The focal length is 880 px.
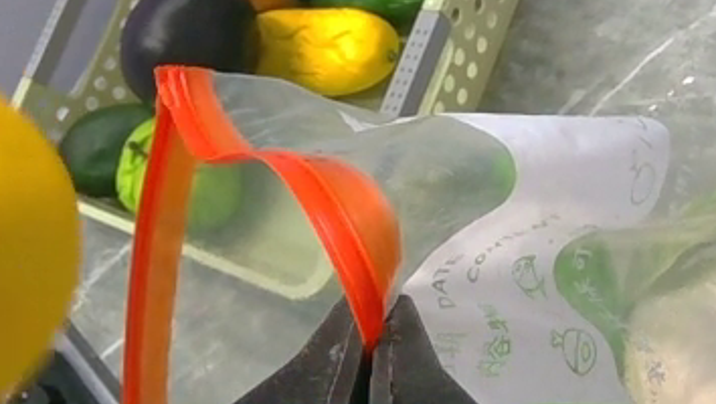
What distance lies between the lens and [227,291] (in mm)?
531

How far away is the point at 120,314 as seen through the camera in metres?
0.580

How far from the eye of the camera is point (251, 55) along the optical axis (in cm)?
47.2

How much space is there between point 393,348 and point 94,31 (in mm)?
560

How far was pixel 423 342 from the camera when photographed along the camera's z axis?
4.59 inches

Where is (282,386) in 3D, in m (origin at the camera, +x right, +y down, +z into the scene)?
(-0.008, 0.021, 0.100)

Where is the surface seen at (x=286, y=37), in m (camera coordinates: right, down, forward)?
(-0.039, -0.092, 0.494)

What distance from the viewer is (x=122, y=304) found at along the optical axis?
0.581 m

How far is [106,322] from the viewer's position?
58.5 cm

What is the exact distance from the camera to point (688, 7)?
16.61 inches

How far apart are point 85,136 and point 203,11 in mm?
149

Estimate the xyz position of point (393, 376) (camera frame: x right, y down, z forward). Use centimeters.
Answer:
(0.4, 2.0, 10.1)

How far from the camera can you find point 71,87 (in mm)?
624

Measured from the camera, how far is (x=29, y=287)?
0.482 feet
